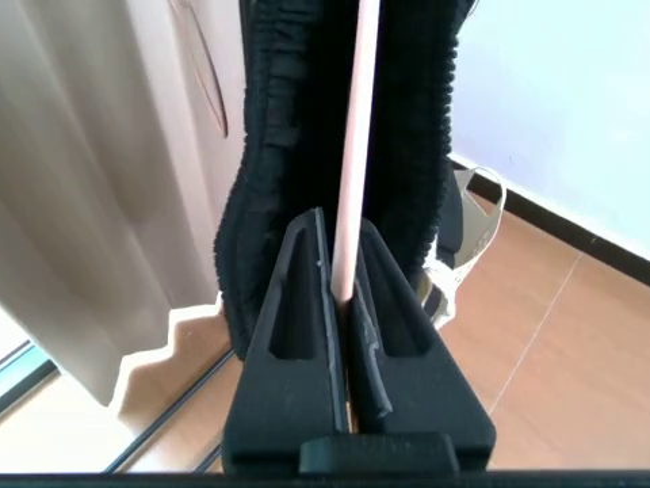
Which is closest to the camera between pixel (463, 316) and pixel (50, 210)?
pixel (50, 210)
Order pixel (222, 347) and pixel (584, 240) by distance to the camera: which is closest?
pixel (222, 347)
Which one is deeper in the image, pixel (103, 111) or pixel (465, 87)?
pixel (465, 87)
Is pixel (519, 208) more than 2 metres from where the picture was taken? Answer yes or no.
no
